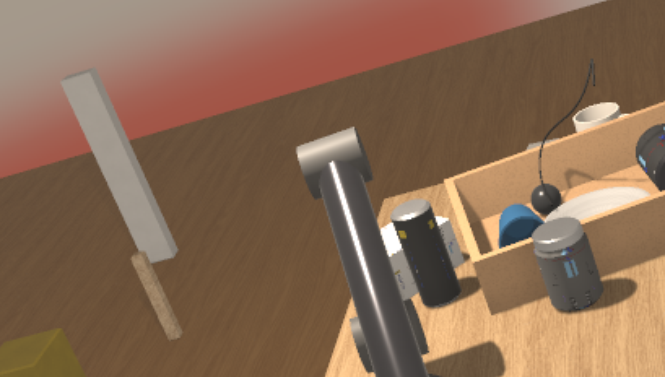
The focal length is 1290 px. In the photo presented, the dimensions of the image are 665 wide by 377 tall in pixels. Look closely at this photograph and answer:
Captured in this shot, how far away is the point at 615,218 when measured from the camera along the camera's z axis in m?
1.532

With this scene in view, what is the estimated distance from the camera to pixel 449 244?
1718mm

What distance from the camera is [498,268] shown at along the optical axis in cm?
154.9

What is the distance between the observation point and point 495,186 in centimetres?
182.0

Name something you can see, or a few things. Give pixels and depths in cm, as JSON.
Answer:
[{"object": "ball", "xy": [542, 200], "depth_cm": 174.8}, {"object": "jar", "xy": [566, 264], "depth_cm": 147.4}]

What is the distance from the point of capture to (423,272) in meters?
1.620

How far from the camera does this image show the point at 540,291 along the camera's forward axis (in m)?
1.561

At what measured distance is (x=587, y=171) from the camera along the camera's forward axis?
5.962 feet

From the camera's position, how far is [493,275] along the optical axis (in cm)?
155.2
